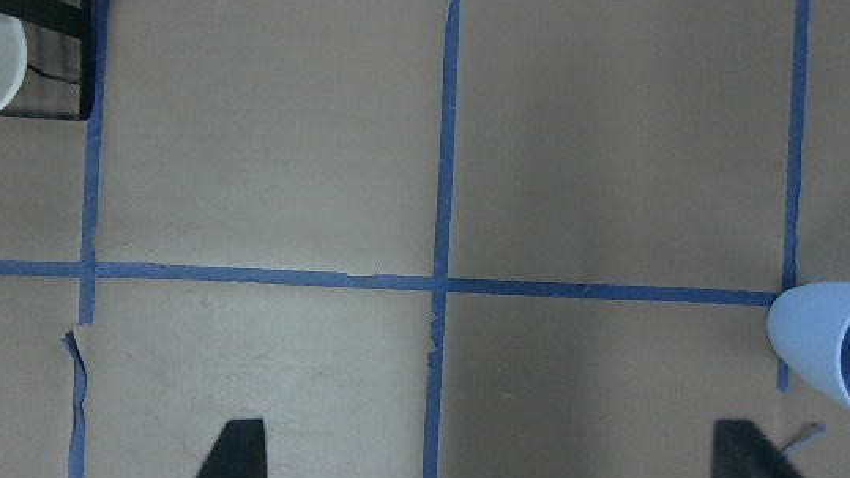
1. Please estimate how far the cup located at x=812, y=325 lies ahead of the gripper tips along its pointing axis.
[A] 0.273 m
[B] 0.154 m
[A]
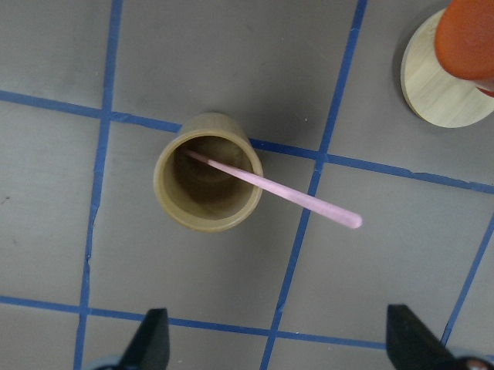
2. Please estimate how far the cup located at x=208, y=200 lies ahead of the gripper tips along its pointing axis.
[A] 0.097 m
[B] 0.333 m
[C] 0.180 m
[C]
